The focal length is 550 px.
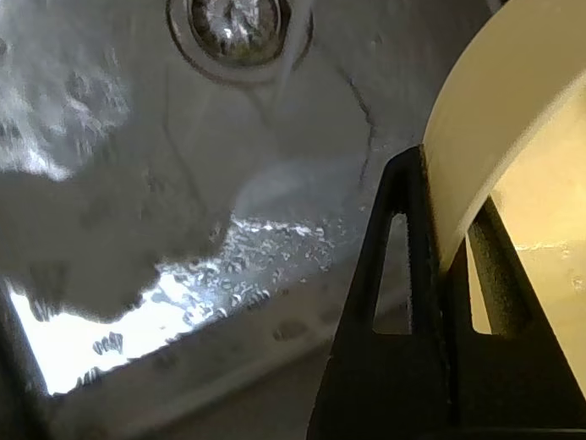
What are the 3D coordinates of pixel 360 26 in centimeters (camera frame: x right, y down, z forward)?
(6.1, -17.2, 47.8)

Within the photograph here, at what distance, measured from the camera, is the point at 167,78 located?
0.453 meters

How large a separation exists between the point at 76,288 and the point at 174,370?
93 mm

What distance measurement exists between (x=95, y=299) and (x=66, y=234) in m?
0.052

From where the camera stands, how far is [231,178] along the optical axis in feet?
1.484

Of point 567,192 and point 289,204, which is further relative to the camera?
point 289,204

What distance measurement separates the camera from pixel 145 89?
0.450 metres

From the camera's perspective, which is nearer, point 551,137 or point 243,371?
point 551,137

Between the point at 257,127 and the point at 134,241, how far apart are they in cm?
13.1

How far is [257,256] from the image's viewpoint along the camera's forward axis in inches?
17.66

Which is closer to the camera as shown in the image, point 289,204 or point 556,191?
point 556,191

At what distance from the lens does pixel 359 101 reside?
0.473 metres

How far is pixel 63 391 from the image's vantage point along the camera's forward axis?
0.414 m

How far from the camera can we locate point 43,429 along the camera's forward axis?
1.329ft

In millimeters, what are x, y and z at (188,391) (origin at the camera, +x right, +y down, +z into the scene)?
(-74, 126, 425)

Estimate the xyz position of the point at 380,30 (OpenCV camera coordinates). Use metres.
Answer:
(0.079, -0.171, 0.480)

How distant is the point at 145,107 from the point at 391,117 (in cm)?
20.4

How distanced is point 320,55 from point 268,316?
0.224m

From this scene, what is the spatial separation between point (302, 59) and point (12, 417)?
336mm

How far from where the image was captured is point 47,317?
42.0cm

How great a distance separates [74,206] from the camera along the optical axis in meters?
0.433
